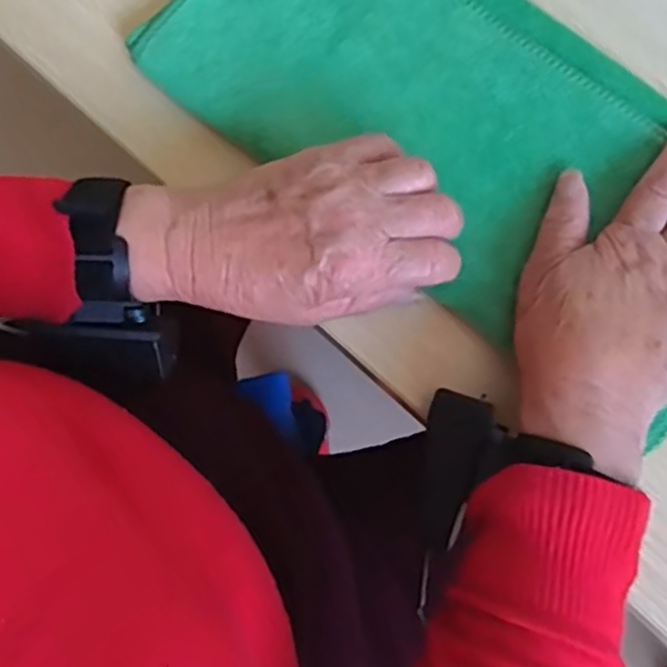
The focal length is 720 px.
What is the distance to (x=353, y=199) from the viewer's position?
0.31 meters

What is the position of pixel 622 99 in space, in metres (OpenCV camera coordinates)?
(0.151, -0.123, 0.381)

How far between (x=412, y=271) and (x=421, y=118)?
0.331 feet

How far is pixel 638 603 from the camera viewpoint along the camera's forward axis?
35.3 cm

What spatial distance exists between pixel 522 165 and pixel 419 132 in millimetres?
55

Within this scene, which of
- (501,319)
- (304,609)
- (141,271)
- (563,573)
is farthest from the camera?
(304,609)

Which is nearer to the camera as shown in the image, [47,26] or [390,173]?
[390,173]

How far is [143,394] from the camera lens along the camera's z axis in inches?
14.27

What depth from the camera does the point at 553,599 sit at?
0.28m

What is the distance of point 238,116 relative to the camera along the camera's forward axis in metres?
0.37

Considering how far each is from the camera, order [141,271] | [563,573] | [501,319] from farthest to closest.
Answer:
[501,319] → [141,271] → [563,573]

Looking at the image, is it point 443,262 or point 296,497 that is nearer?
point 443,262

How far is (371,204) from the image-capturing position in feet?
1.02

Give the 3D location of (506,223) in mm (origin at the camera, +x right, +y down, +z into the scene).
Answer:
(86, -56, 364)

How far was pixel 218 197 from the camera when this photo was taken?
1.075 feet

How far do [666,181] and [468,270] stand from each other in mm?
104

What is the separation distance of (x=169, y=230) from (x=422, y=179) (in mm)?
115

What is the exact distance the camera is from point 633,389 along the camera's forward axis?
316 millimetres

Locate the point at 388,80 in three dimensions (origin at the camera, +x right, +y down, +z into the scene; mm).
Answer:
(29, -133, 374)

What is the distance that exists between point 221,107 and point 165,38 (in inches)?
1.91

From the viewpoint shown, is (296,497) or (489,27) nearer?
(489,27)

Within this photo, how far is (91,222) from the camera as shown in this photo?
307mm

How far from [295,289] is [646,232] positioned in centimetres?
16.9
